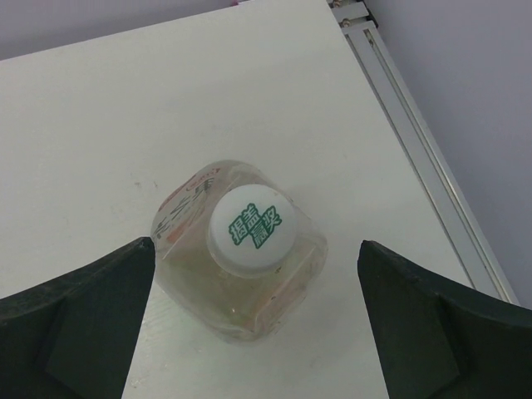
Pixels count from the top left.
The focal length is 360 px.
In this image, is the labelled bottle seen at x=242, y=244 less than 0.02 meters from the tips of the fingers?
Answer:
No.
